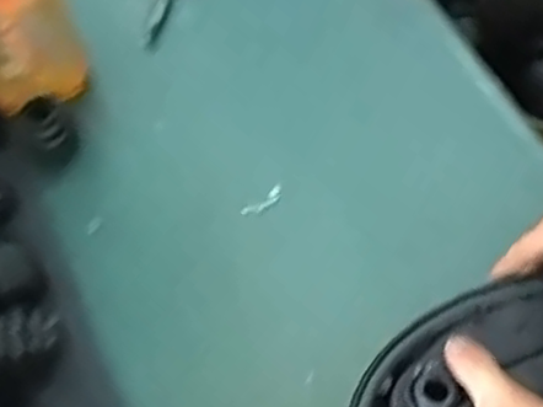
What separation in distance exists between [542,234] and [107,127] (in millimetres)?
403

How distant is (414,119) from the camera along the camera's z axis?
103.8 cm

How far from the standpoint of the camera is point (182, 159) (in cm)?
85.1

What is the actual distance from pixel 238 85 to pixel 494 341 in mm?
407

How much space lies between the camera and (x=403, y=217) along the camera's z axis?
104.0 centimetres

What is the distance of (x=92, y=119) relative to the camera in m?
0.796

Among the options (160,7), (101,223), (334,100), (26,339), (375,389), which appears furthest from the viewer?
(334,100)

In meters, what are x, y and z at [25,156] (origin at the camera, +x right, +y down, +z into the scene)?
(-0.207, -0.040, 0.753)

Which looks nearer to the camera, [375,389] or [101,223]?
[375,389]

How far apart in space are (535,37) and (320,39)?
1.000ft

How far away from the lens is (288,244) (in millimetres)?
949

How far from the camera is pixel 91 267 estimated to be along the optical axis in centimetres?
75.0

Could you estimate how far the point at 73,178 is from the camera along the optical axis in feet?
2.545

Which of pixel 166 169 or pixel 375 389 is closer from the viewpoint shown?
pixel 375 389

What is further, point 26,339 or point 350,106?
point 350,106

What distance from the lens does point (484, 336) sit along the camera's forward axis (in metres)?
0.610

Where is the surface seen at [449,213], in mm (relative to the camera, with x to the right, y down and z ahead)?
(220, 12, 1066)

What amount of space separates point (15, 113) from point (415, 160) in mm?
480

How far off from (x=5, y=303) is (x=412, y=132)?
0.546 metres

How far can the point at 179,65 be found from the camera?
0.858 metres

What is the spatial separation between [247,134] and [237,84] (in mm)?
52

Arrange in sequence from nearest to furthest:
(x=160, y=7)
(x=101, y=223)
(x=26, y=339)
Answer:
(x=26, y=339)
(x=101, y=223)
(x=160, y=7)

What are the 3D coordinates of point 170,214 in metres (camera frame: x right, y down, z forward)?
(-0.095, 0.010, 0.836)
